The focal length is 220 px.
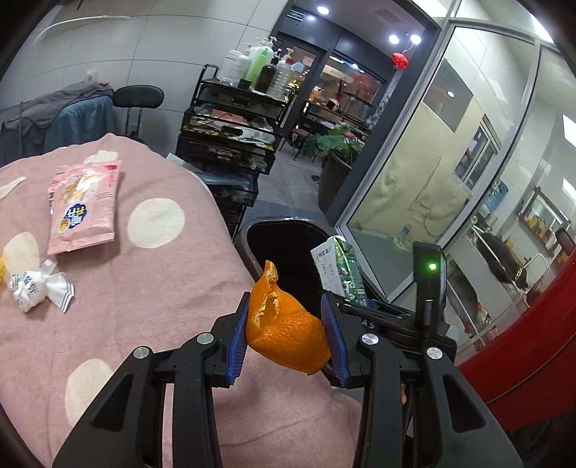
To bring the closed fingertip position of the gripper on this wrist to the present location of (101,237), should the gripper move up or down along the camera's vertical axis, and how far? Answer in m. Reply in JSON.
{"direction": "up", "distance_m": 0.039}

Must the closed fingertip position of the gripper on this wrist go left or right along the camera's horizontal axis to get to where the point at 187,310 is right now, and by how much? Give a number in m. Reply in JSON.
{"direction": "left", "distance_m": 0.077}

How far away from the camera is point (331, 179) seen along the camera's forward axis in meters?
2.049

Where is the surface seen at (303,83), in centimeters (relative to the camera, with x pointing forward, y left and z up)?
(345.1, -28.0, 304.3)

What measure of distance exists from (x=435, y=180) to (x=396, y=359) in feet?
7.141

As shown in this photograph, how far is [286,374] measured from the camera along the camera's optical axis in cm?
14.9

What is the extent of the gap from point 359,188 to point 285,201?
752 millimetres

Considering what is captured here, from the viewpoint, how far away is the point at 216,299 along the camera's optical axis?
0.558 feet

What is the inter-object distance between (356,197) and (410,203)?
615 millimetres

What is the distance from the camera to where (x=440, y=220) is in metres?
2.069

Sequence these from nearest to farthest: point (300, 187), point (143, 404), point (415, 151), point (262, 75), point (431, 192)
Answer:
1. point (143, 404)
2. point (262, 75)
3. point (415, 151)
4. point (431, 192)
5. point (300, 187)

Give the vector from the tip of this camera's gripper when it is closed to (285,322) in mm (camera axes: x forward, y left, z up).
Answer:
(-30, 1, -3)

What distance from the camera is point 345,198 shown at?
171.7 cm

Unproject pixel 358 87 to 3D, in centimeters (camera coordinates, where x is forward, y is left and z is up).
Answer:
(358.6, -142.0, 317.6)

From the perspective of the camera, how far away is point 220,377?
61 mm

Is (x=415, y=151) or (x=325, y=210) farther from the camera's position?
(x=325, y=210)

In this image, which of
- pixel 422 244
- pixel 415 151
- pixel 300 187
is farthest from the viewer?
pixel 300 187

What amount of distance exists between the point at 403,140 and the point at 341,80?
326.0 cm

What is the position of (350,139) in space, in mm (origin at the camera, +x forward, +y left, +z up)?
(2121, -655, 1093)

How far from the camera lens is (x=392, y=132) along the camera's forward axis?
1307 mm

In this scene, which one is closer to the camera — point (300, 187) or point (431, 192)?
point (431, 192)

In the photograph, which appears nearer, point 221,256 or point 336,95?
point 221,256

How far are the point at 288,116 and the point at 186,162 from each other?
12.552ft

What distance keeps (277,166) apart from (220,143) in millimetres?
2227

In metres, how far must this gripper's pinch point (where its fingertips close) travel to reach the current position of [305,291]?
0.377

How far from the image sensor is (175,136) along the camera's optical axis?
3.520ft

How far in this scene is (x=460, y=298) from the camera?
0.866m
